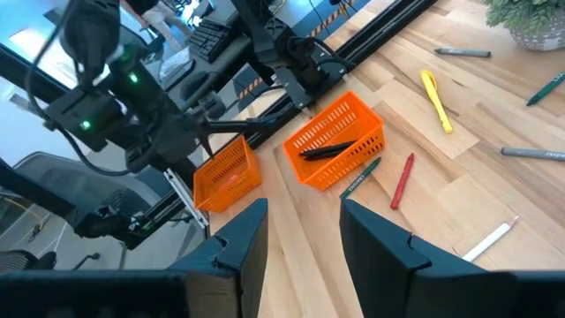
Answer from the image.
Prompt: Is it true or false that the slim white stick near [497, 234] lies on the side of the red stick near [401, 185] opposite the right?
Response: false

Prompt: The red stick near [401, 185] would vanish from the frame earliest under a pan in which direction, right or left?
Response: left

Prompt: Would packing the grey pen near [540, 154] away shrink the tally of items left of the gripper in the camera's view?
Response: no

Prompt: Using top-left origin pixel coordinates, which of the slim white stick near [497, 234] or the red stick near [401, 185] has the minimum vertical coordinate?
Response: the red stick

Prompt: If a pan meant to centre the grey pen near [540, 154] went the wrong way, which edge of the view would the grey pen near [540, 154] drift toward, right or left?
Response: right

